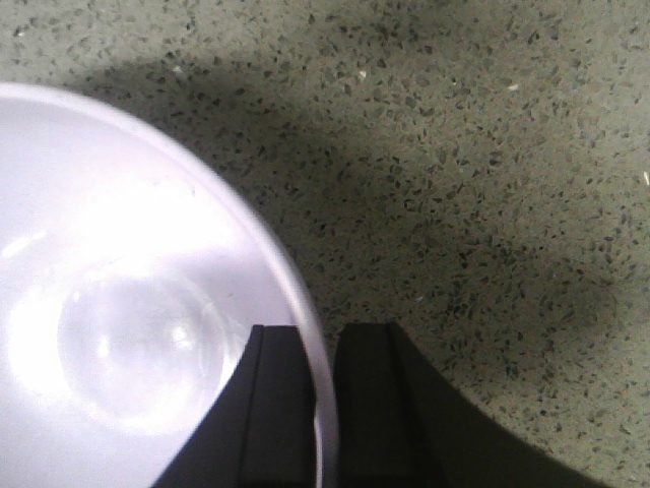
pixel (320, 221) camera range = 158 mm
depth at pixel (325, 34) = 152 mm
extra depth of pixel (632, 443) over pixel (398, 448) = 90 mm
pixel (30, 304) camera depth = 155 mm
